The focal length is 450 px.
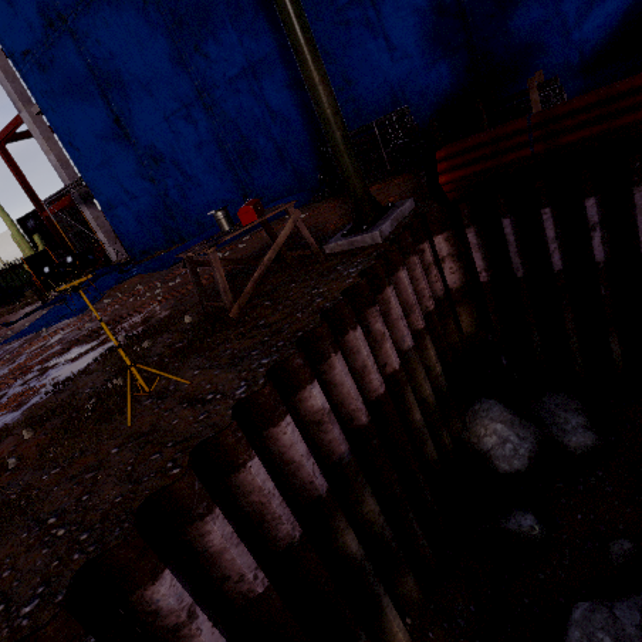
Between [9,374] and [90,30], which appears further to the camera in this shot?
[90,30]

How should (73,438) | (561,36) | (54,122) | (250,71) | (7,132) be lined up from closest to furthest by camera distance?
(73,438) < (561,36) < (250,71) < (54,122) < (7,132)

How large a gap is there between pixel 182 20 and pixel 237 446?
1450 cm

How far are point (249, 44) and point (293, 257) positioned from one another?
862 cm

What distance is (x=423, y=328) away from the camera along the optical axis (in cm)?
633

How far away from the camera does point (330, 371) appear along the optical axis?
460 centimetres

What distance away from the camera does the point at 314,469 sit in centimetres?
409

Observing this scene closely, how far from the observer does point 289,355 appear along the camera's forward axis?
4.19m

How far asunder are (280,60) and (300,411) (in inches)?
466

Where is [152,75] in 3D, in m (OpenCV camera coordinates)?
(-5.44, -7.88, 15.18)

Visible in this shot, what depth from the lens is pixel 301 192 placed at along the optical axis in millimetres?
13780

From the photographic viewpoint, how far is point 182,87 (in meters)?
14.9

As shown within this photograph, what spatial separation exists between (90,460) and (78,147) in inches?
723

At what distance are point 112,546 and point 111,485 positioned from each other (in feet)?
2.77

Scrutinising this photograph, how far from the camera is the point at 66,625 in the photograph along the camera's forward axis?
2.34m

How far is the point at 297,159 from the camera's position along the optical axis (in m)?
14.2

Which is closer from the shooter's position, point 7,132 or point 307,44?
point 307,44

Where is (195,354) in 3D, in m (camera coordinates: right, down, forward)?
(-1.48, 0.41, 5.36)

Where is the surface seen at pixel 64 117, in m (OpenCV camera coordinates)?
(-9.88, -7.81, 18.09)

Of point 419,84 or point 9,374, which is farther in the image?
point 419,84

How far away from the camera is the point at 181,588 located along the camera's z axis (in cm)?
289

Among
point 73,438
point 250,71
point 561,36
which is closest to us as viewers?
point 73,438

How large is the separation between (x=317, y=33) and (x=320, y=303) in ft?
32.6
